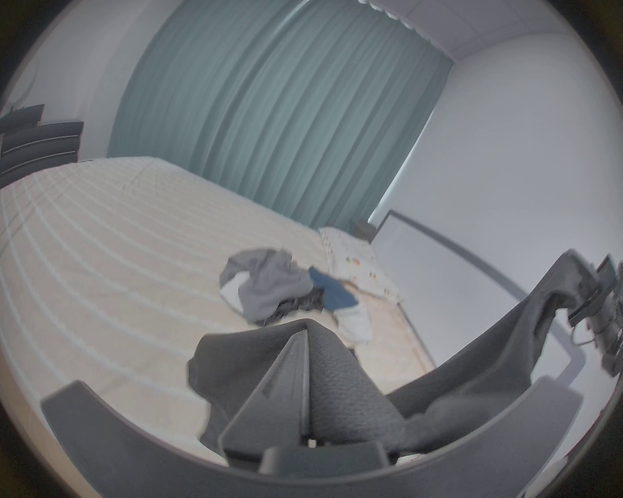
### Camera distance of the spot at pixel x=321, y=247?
106.6 centimetres.

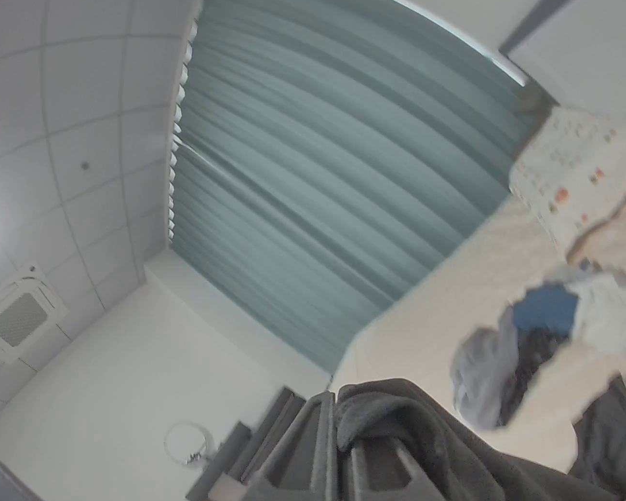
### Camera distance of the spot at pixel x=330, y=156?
165.3 centimetres.

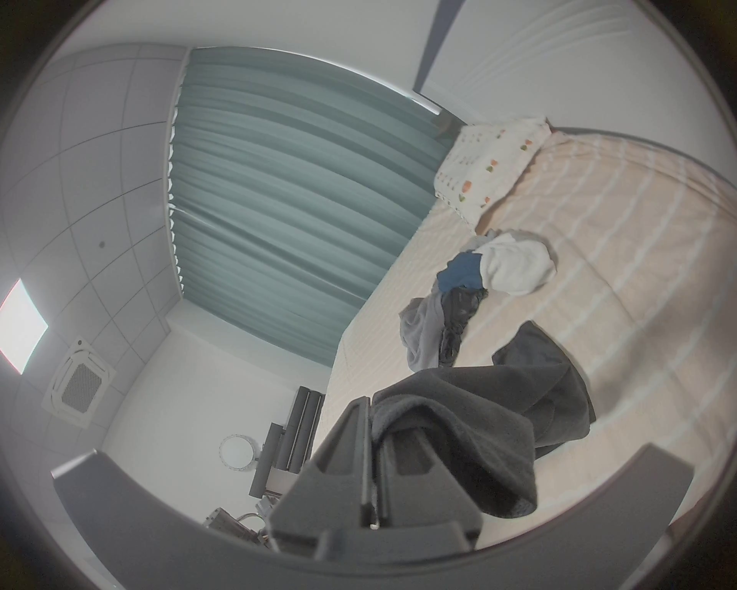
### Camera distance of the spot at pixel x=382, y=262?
179.8 centimetres.

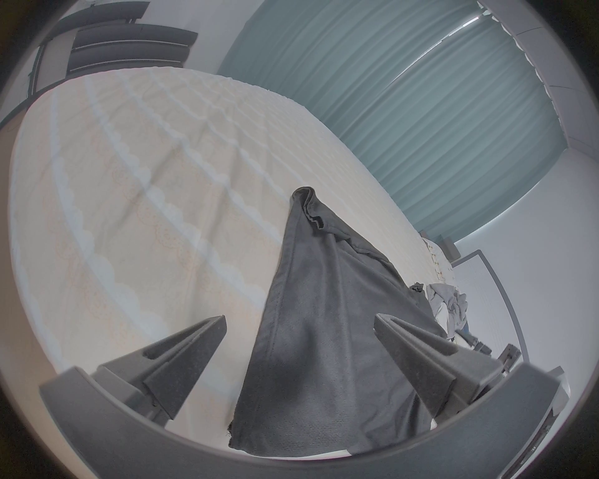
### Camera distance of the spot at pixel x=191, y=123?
18.8 centimetres.

